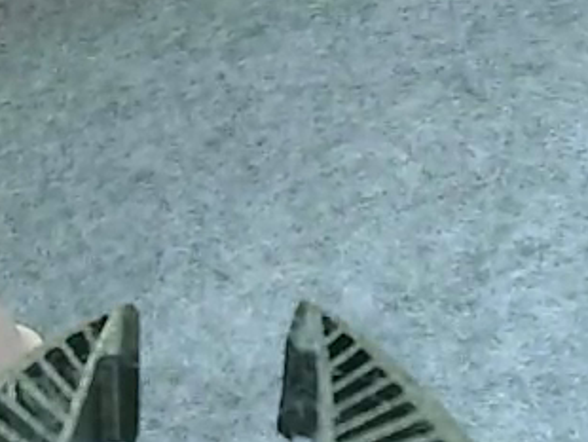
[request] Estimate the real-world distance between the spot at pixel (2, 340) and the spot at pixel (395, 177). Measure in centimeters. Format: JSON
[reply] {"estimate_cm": 13.6}
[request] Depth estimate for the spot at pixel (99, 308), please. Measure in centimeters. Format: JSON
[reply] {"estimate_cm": 27.1}
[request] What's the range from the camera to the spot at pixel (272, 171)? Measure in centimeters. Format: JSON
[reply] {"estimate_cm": 29.9}
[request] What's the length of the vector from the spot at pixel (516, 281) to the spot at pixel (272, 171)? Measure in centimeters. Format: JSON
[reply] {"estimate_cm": 8.9}
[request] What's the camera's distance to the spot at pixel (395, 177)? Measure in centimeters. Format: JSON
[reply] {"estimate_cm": 29.0}
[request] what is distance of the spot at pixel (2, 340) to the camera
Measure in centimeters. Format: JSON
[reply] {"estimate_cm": 23.4}
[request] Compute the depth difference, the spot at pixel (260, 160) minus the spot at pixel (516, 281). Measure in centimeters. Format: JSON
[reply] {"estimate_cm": 4.5}
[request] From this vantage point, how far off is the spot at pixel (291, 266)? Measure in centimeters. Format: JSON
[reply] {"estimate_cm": 27.3}
